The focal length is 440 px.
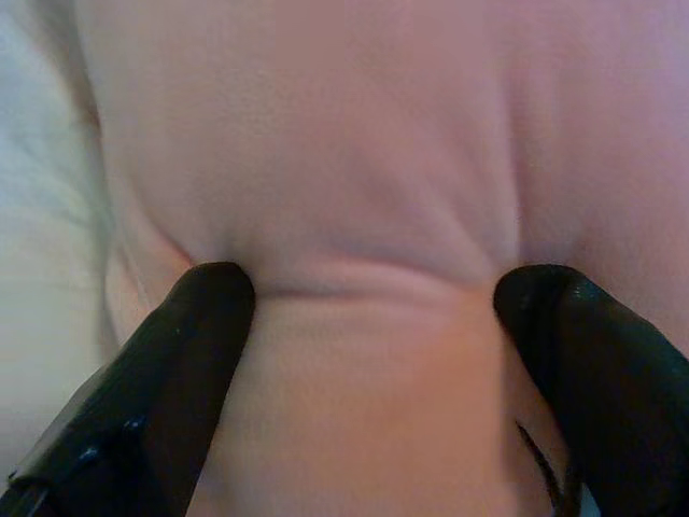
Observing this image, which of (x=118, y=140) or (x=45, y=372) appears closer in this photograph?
(x=118, y=140)

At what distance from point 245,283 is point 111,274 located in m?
0.05

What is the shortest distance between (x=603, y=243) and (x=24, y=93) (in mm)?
185

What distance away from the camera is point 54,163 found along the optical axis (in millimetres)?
149

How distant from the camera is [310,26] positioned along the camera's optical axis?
0.07 metres

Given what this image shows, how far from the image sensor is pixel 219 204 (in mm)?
90

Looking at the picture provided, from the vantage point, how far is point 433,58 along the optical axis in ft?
0.25

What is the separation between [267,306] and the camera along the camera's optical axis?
0.10 m

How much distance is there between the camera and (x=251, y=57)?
0.250 feet

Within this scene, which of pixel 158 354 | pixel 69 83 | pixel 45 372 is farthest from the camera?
pixel 69 83

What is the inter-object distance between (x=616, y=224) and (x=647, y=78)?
0.03 meters

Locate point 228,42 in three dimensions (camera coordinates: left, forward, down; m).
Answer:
(0.021, 0.076, -0.038)

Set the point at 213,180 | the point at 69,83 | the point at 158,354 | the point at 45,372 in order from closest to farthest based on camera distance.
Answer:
the point at 158,354
the point at 213,180
the point at 45,372
the point at 69,83

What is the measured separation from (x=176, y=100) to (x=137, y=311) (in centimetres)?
5.3

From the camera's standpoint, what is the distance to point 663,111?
0.08 metres

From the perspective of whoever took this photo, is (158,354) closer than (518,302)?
Yes

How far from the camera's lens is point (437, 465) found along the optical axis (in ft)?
0.28

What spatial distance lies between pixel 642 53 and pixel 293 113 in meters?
0.06

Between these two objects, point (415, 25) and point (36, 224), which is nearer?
point (415, 25)

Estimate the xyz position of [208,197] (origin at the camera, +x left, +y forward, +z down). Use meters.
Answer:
(0.028, 0.090, -0.013)

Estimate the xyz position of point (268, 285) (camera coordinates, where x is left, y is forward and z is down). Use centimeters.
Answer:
(1.7, 9.5, 0.5)

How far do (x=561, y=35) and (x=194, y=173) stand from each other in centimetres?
7.2

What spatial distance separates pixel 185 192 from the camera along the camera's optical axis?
9.1 cm
